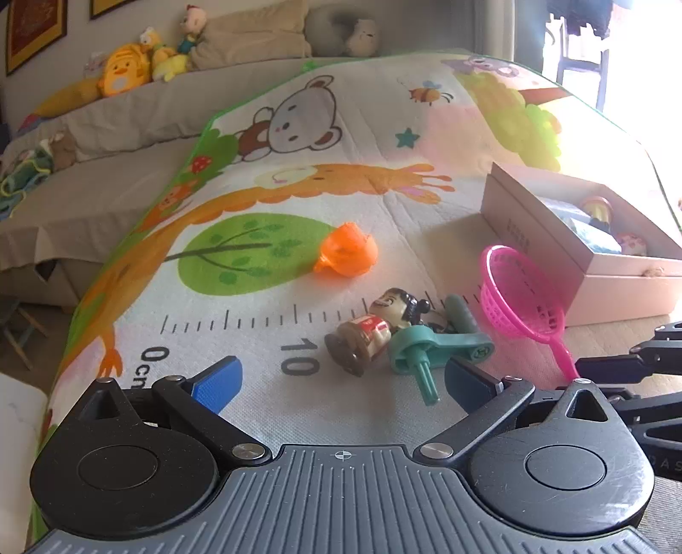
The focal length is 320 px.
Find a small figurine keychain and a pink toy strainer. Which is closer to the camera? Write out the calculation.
Small figurine keychain: at (358, 339), depth ≈ 17.8 cm
Pink toy strainer: at (519, 301), depth ≈ 20.6 cm
Depths: 17.8 < 20.6
Closer to the camera: small figurine keychain
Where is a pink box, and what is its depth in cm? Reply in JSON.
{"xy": [597, 287], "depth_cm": 18.2}
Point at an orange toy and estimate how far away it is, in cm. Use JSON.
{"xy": [351, 252], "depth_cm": 24.3}
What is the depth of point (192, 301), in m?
0.234
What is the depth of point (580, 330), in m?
0.204
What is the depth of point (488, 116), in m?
0.485
